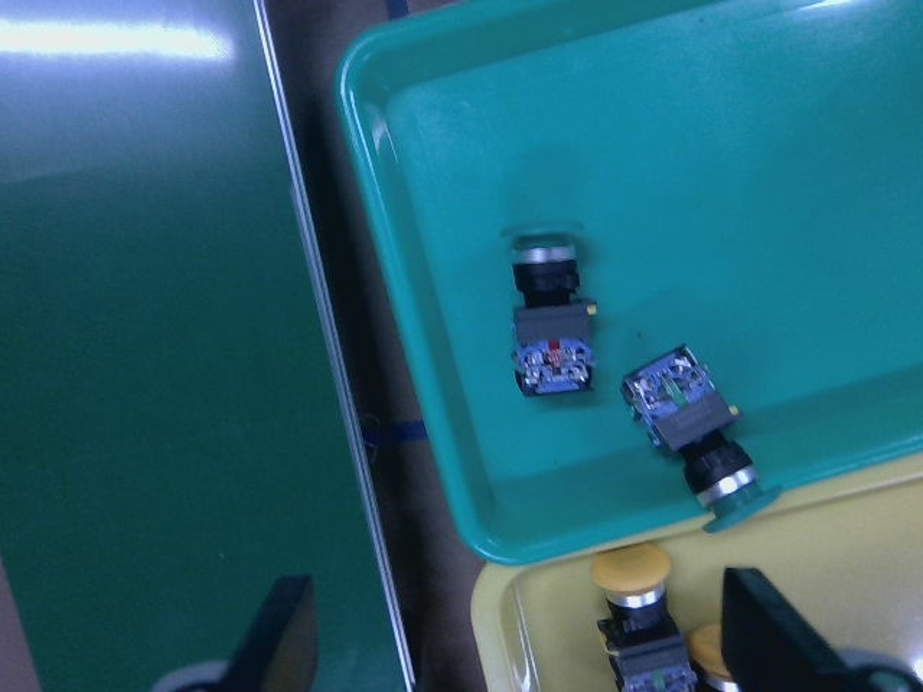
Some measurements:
1. Along the gripper's forward direction, how far do the fingertips have left to the green buttons at pixel (551, 309)?
approx. 148 mm
2. Distance and direction, both horizontal and vertical, from the gripper's aim to the green buttons at pixel (551, 309)?
27 mm right, 58 mm up
